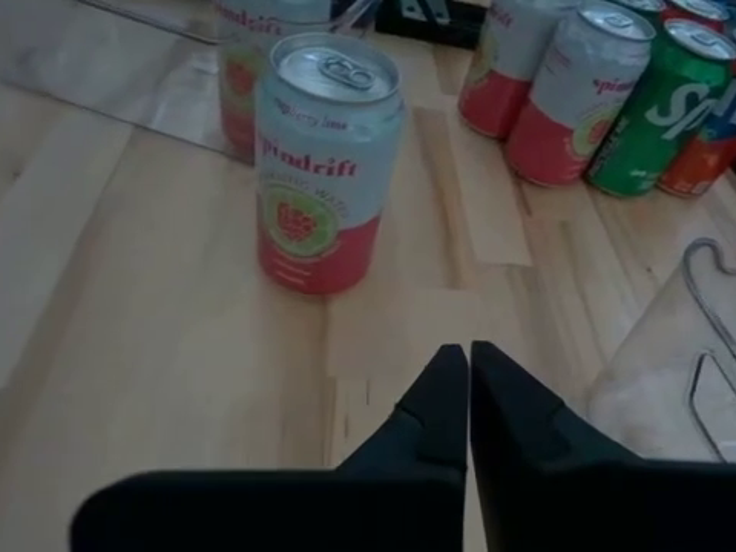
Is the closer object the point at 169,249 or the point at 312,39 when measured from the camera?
the point at 312,39

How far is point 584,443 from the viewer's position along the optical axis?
0.06 m

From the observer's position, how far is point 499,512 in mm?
74

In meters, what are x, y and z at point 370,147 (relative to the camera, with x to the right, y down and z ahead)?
(0.001, -0.055, 0.214)

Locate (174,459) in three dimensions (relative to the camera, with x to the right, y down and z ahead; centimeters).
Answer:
(-8.2, 7.8, 21.8)

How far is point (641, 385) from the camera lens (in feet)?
0.91

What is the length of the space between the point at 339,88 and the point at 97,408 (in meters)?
0.17

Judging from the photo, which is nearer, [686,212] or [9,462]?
[9,462]

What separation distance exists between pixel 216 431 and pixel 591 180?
336 mm

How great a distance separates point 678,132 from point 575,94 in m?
0.09

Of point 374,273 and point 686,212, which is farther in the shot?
point 686,212

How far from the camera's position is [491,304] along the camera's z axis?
301 millimetres

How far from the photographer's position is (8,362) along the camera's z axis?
236mm

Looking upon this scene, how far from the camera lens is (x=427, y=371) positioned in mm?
88

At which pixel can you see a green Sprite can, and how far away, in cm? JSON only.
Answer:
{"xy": [670, 98], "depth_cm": 32.5}

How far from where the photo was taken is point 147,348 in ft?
0.82

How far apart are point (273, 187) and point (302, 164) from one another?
0.03 metres

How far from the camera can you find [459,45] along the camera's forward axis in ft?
1.73
